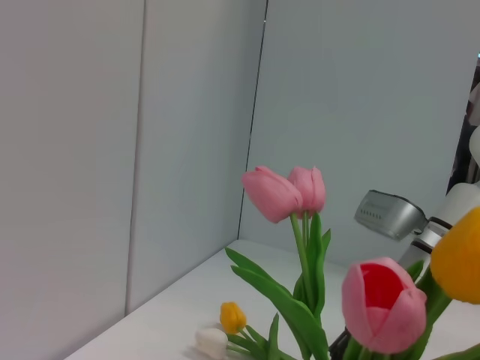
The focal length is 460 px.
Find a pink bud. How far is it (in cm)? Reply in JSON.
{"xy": [274, 195], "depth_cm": 30.8}
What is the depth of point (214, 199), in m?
0.937
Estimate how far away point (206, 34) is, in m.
0.759
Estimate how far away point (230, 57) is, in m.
0.866
